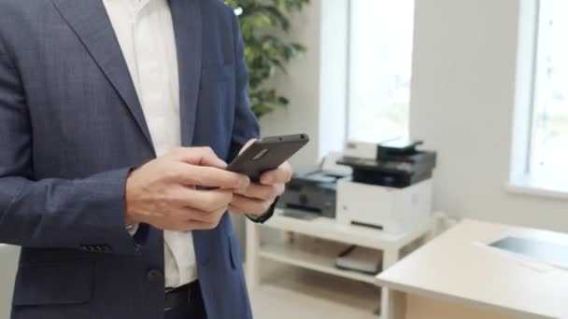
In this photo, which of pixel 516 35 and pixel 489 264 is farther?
pixel 516 35

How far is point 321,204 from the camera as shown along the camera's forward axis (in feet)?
10.4

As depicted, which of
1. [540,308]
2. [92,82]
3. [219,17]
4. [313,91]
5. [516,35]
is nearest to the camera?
[92,82]

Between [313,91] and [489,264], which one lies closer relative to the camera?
[489,264]

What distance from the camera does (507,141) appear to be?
9.92ft

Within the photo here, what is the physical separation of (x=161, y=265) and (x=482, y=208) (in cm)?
254

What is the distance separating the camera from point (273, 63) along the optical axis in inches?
136

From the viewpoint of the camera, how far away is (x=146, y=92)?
3.27 ft

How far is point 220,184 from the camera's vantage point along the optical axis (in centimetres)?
85

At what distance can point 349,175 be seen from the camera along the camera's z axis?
127 inches

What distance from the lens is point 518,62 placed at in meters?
2.96

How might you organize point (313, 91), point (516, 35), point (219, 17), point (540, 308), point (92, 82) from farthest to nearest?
point (313, 91) → point (516, 35) → point (540, 308) → point (219, 17) → point (92, 82)

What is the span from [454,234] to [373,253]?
3.33ft

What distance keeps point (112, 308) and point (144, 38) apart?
1.54 feet

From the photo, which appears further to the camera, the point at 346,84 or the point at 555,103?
the point at 346,84

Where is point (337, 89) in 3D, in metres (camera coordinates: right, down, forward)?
(0.35, -0.46, 3.73)

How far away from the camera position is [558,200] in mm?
2898

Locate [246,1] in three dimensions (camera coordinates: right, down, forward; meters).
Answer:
(-0.22, -0.93, 3.37)

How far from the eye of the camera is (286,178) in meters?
1.02

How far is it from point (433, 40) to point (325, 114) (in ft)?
2.74

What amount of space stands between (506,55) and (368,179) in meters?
0.97

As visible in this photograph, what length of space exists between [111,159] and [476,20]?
8.39 ft

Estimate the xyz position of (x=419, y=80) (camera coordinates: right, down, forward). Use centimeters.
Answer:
(77, -45, 324)
